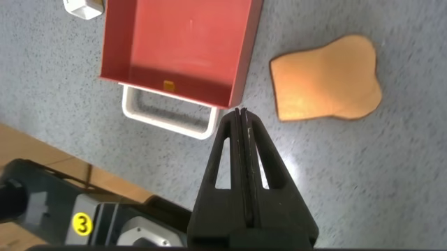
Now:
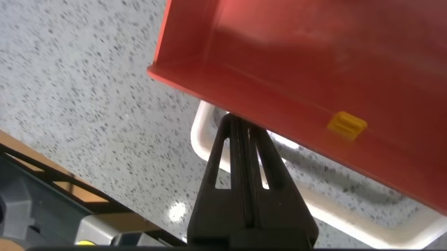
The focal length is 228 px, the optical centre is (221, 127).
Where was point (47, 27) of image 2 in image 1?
[65, 77]
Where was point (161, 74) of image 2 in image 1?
[103, 76]
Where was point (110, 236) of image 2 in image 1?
[95, 205]
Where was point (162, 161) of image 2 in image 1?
[117, 132]
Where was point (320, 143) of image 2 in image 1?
[152, 88]
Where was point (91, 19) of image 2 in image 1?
[84, 69]
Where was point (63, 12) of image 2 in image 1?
[72, 69]
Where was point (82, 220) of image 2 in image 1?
[77, 198]
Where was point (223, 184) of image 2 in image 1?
[146, 137]
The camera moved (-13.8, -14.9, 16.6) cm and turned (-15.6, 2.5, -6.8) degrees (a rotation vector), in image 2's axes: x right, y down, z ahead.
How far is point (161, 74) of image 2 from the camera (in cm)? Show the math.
In image 1: (103, 76)
Lens distortion: small
With the camera's turn undone = (103, 76) rotated by (15.6, -2.5, 6.8) degrees = (87, -15)
Parallax in y = -15 − 74 = -89 px
Pixels from centre = -15 − 127 = -142 px
Depth = (focal length × move down − pixels from centre × move ahead) / parallax = (228 × (-14.9) − (-142) × 16.6) / (-89) = (-3397.2 − (-2357.2)) / (-89) = -1040 / (-89) = 11.7 cm
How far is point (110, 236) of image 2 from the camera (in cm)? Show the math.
In image 1: (95, 205)
Lens distortion: small
With the camera's turn undone = (95, 205) rotated by (15.6, -2.5, 6.8) degrees = (83, 126)
Parallax in y = 126 − 236 = -110 px
Pixels from centre = 126 − 127 = -1 px
Depth = (focal length × move down − pixels from centre × move ahead) / parallax = (228 × (-14.9) − (-1) × 16.6) / (-110) = (-3397.2 − (-16.6)) / (-110) = -3380.6 / (-110) = 30.7 cm
